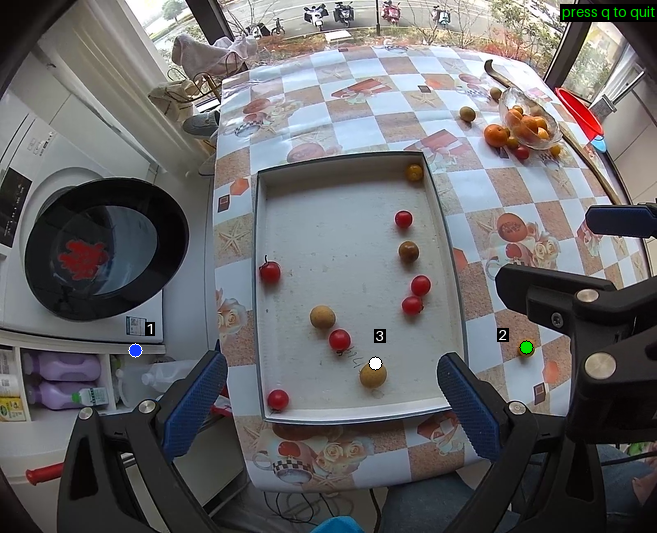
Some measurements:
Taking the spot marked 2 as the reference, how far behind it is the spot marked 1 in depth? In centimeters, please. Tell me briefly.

48.5 cm behind.

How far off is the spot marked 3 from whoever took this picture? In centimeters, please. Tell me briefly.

Looks like 23.8 cm.

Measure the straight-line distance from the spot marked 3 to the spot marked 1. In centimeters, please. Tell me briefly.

~91.8 cm

